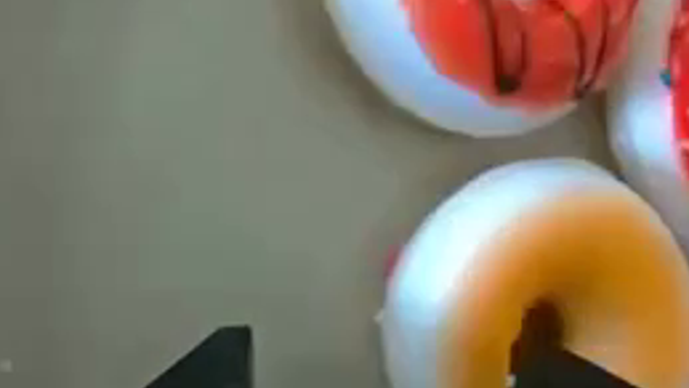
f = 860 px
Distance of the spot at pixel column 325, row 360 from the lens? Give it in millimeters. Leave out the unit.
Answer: 127
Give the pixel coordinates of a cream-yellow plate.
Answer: not in frame
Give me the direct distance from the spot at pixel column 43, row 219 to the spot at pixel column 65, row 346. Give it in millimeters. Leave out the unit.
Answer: 16
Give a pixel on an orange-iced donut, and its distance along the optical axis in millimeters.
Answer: column 626, row 240, 124 mm
